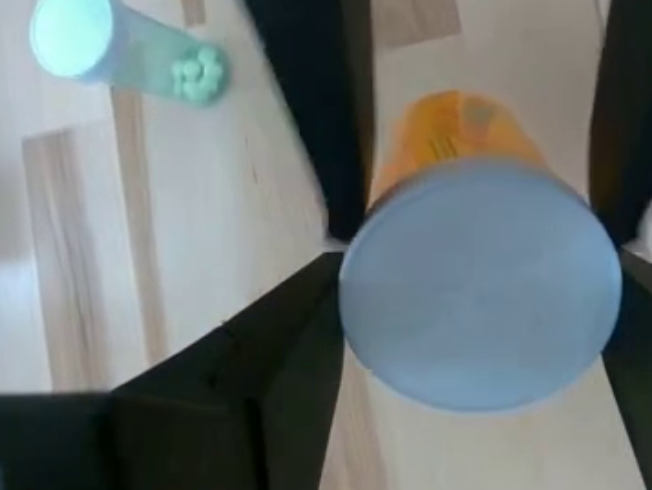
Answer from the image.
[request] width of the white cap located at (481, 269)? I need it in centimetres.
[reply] 4.3
